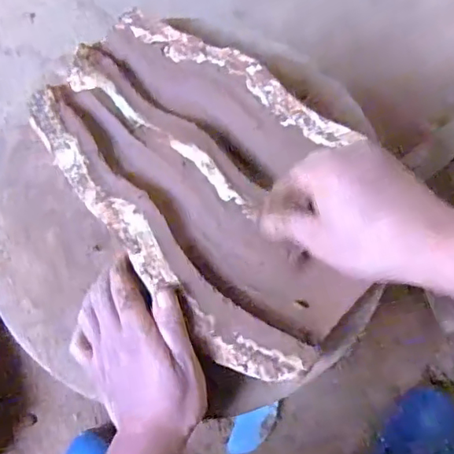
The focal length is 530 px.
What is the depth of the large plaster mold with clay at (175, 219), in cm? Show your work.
Edge pixels: (90, 44), (351, 343)
Physical size: about 35.6 cm
Size in pixels = sqrt((351 - 90)^2 + (343 - 44)^2) = 397 px
Depth = focal length * physical size / size in pixels = 530 * 35.6 / 397 = 47.5 cm
